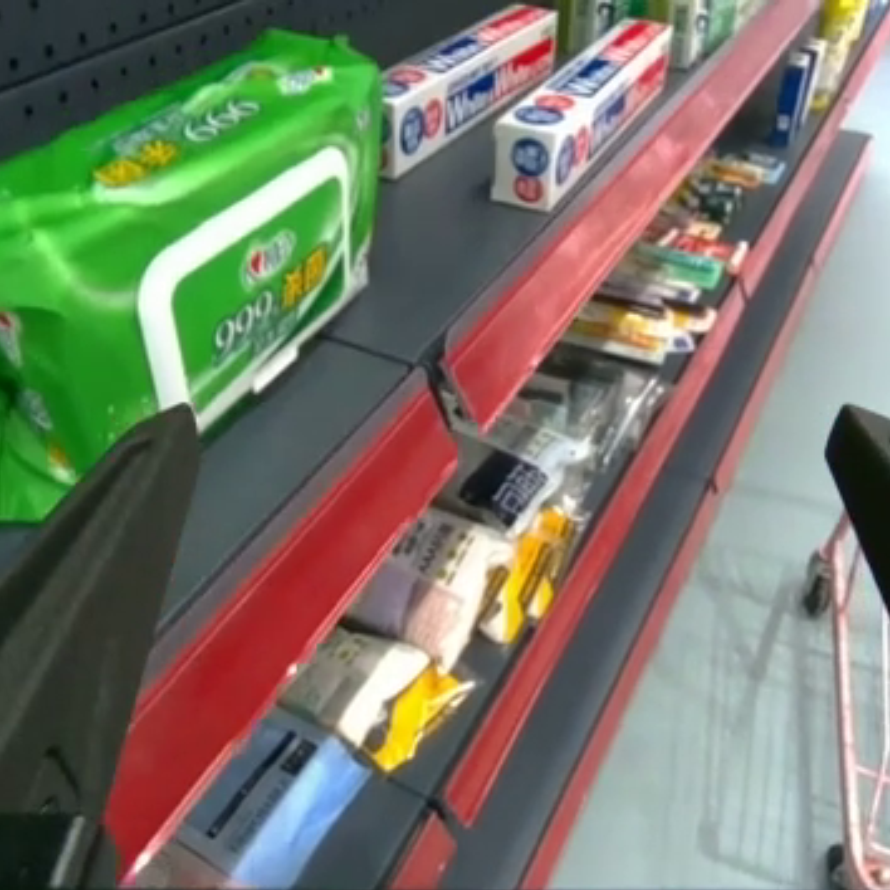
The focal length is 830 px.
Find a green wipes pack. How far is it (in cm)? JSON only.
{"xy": [119, 275], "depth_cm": 24.4}
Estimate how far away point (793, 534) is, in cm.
147.5
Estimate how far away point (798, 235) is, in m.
1.825
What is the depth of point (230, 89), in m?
0.309
